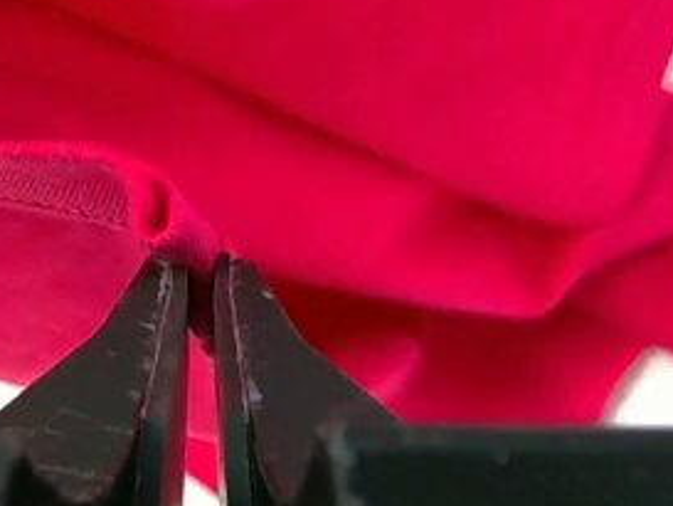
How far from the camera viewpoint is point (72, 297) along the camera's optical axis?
15.1 cm

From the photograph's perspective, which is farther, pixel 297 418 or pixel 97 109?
pixel 97 109

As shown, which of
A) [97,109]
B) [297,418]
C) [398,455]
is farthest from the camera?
[97,109]

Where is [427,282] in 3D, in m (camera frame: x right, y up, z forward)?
(0.020, -0.006, 0.230)

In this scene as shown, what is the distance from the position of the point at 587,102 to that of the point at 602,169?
0.85 inches

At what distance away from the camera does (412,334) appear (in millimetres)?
280

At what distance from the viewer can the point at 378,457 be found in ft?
0.13

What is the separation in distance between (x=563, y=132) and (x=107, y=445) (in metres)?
0.16

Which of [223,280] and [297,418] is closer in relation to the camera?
[297,418]

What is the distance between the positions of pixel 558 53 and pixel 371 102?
0.04 meters

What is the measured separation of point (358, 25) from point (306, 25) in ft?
0.04

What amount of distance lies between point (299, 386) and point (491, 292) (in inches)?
6.20

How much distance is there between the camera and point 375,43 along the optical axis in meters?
0.18

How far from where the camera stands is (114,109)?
17.0cm

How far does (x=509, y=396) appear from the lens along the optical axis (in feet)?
0.94

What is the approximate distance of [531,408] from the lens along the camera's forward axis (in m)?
0.29

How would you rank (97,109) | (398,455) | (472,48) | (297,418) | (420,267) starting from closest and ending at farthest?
(398,455) < (297,418) < (97,109) < (472,48) < (420,267)

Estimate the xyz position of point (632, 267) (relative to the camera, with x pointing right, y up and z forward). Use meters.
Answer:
(0.077, -0.003, 0.271)

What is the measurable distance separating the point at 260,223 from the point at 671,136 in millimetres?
122

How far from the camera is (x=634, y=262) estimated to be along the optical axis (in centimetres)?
27.1

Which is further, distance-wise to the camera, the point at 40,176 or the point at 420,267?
the point at 420,267

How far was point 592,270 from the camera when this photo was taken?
0.870 feet

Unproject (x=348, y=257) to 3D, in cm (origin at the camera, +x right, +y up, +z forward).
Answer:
(0.2, -0.1, 21.2)
